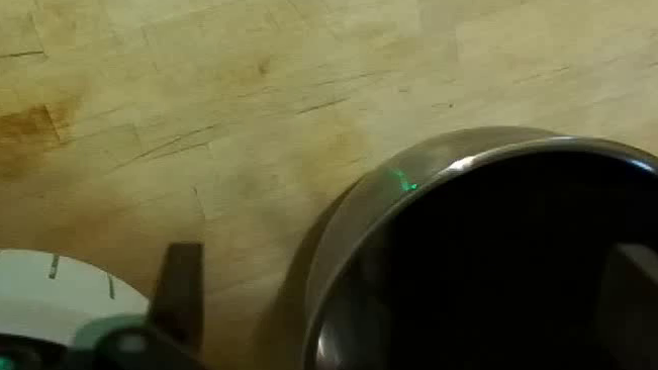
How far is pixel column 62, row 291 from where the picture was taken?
10.9 inches
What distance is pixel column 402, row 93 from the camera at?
16.9 inches
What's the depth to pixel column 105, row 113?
15.5 inches
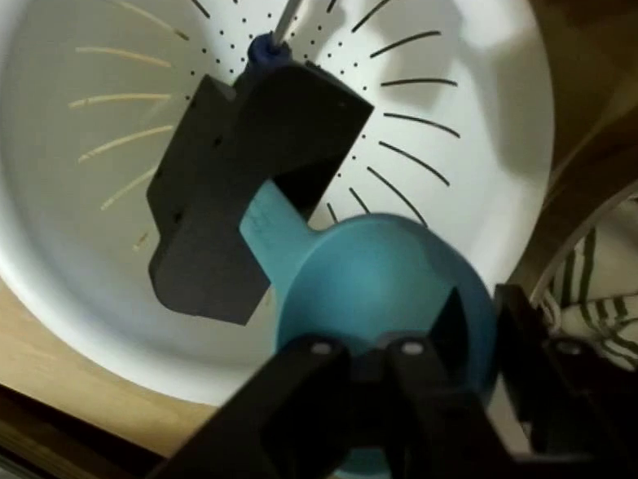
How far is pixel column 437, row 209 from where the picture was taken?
14.0 inches
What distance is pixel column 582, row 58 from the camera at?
15.5 inches
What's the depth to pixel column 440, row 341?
5.4 inches
